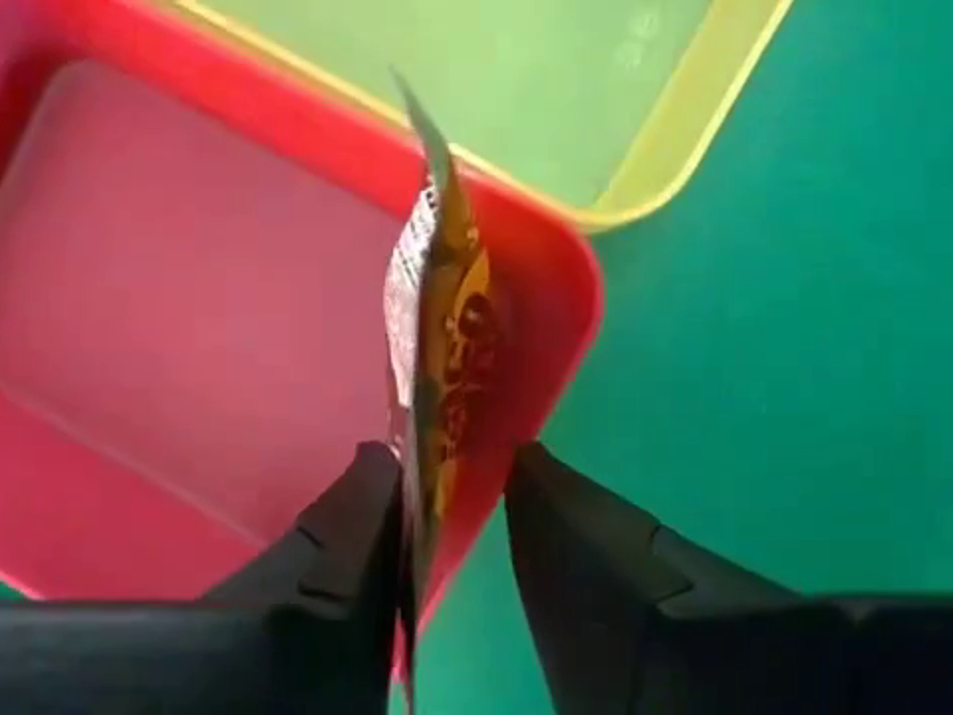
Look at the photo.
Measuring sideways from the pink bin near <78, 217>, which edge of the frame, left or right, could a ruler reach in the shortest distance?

left

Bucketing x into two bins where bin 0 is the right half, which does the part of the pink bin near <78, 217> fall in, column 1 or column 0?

column 1

